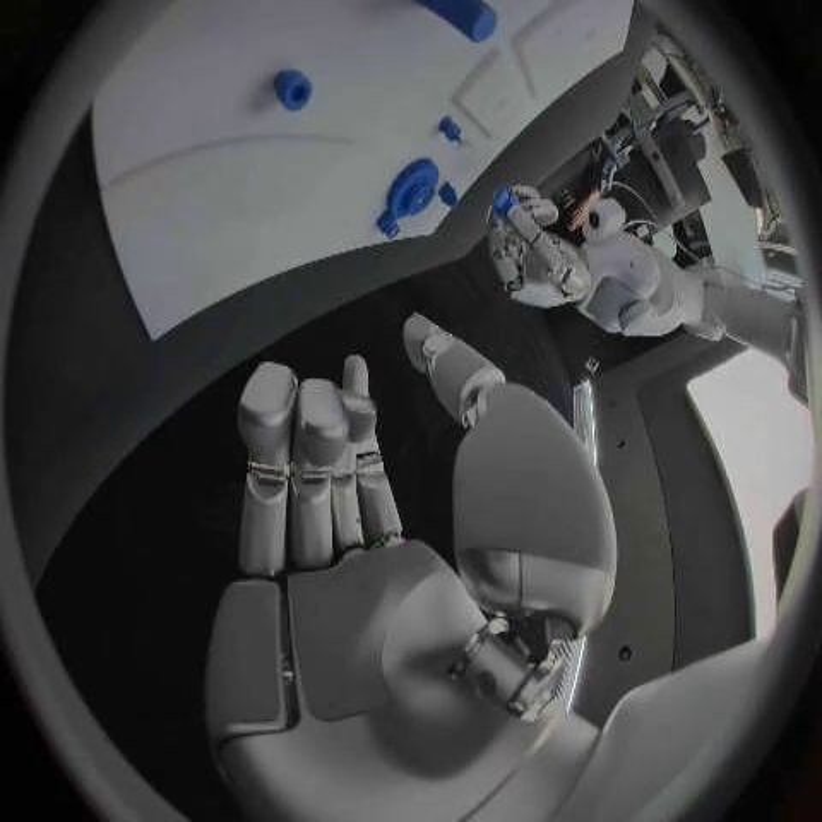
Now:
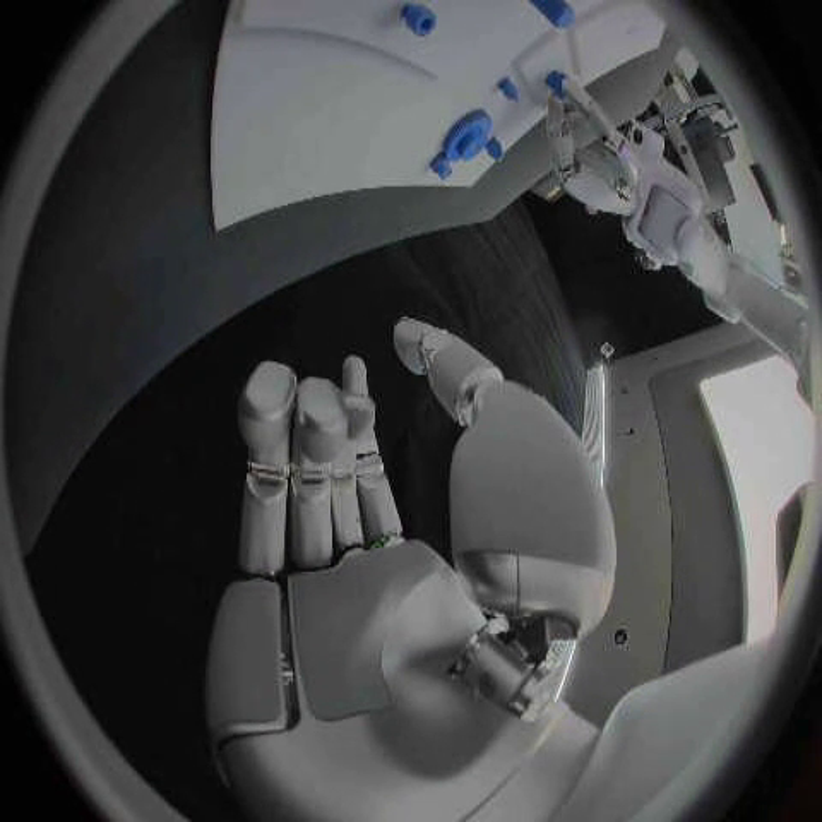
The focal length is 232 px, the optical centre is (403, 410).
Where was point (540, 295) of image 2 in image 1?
[521, 320]
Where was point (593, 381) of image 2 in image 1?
[580, 396]
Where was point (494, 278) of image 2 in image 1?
[472, 310]
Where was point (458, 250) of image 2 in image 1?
[434, 287]
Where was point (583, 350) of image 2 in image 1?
[568, 367]
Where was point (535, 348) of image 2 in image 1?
[518, 375]
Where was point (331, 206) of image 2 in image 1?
[274, 286]
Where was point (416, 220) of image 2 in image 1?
[378, 274]
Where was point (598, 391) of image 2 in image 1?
[586, 406]
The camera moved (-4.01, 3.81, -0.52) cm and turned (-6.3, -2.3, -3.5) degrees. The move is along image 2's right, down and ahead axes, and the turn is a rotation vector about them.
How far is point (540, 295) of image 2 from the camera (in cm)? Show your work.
Match in image 1: (521, 320)
Lens distortion: too large to triangulate
Depth ≈ 165.4 cm
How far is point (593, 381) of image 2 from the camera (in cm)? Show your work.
Match in image 1: (580, 396)
Lens distortion: too large to triangulate
Depth ≈ 239.1 cm
